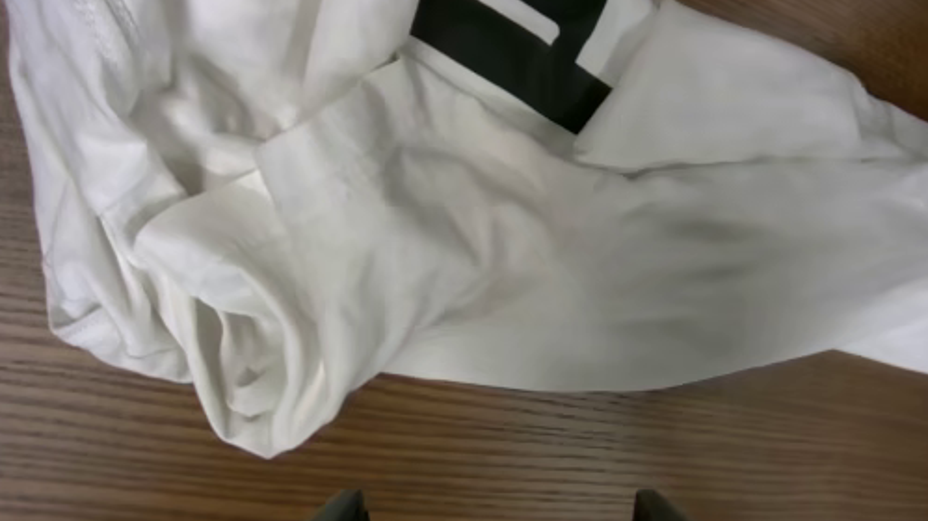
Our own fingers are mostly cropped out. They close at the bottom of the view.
The alignment correction needed for the garment seen at <575, 192> in the gripper's own frame is 1.1in to the right and 0.4in up.
From the viewpoint of this photo, the garment seen at <575, 192> is 9.0in away.
